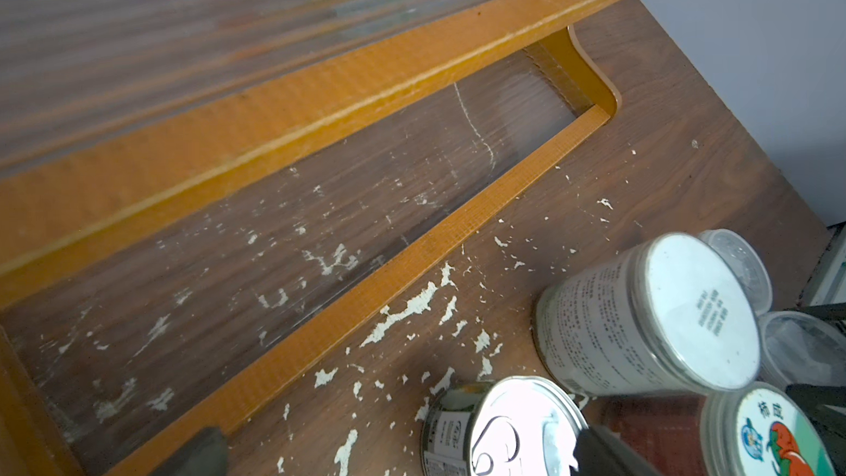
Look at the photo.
Query: Say the depth of the white-lidded jar at pixel <647, 325>. Round it.
Result: roughly 20 cm
Query: Is the lid at pixel <726, 241> less than 20 cm from the gripper's fingertips? Yes or no?
Result: no
Query: Which way should the end effector shift to line up with the white-lidded jar at pixel <647, 325>, left or right?
Result: right
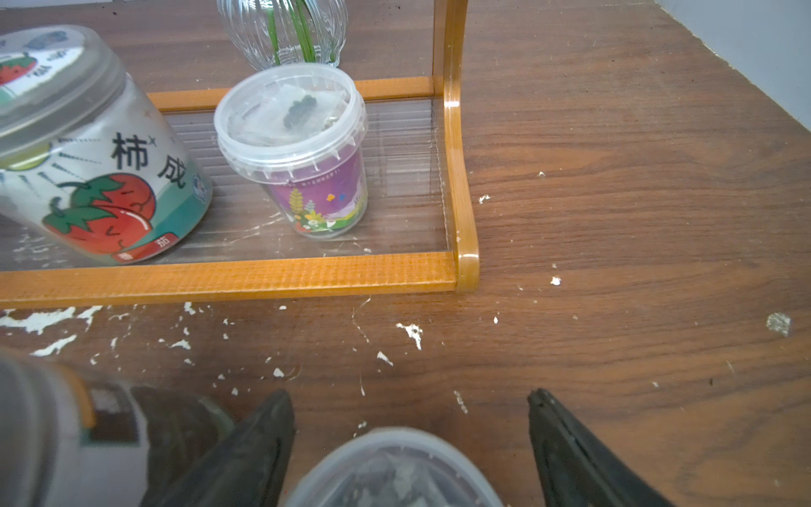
Query: Say the depth of the white-lidded jar at pixel <291, 127>. Round it.
Result: roughly 13 cm
Query: Which way should the end effector shift to line up with the white-lidded jar at pixel <291, 127>, left or right?
Result: left
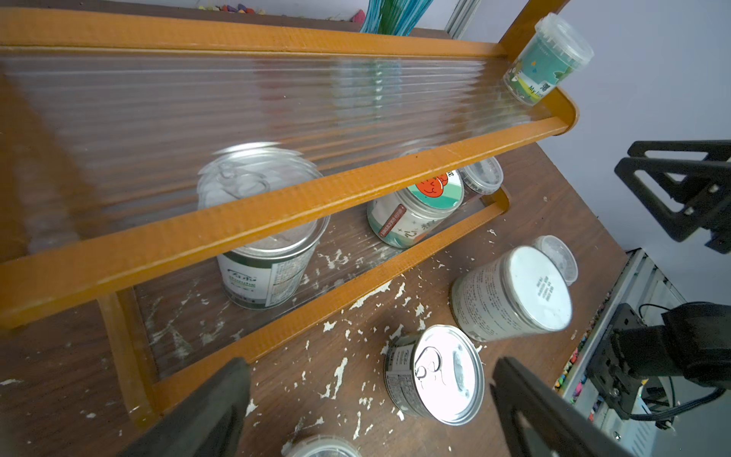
Query: Say the depth of the tin at pixel <435, 375>. Round it.
Result: roughly 22 cm
Query: Which way should the end effector shift to line up with the tin at pixel <435, 375>, left or right?
Result: right
